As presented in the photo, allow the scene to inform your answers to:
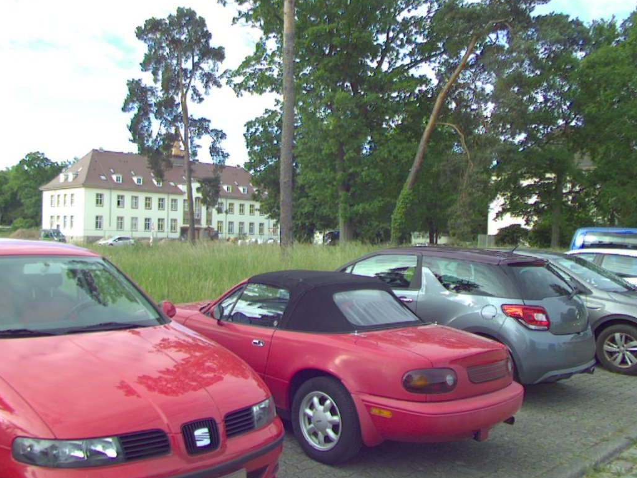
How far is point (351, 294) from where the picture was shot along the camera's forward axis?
4937 mm

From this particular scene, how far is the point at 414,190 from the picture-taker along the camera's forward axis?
47.2 m

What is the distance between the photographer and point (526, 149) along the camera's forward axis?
2059 inches

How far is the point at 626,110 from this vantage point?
51.7 m

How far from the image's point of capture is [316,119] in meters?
46.7

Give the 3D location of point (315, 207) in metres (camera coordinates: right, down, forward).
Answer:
(-0.52, -3.46, 71.38)

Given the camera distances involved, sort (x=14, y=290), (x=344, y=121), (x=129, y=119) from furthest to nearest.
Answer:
1. (x=129, y=119)
2. (x=344, y=121)
3. (x=14, y=290)

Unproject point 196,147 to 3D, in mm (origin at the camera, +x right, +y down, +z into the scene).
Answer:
(-11546, -8312, 57167)

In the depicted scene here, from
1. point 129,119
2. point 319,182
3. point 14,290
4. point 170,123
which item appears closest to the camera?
point 14,290

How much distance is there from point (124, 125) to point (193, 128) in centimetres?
696

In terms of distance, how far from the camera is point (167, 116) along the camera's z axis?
177ft

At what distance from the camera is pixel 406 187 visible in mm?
45318

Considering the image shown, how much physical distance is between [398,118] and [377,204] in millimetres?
6424

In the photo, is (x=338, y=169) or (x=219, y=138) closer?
(x=338, y=169)

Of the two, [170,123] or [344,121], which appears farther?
[170,123]

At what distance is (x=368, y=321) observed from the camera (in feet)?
17.4

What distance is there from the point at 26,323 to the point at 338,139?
4393 cm

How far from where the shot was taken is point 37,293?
516 centimetres

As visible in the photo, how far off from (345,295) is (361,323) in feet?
1.38

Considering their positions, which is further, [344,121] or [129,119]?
[129,119]

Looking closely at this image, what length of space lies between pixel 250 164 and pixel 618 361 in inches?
2719

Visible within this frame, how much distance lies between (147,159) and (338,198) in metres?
18.8

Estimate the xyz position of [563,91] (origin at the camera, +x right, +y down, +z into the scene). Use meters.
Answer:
(19.62, -11.60, 54.44)
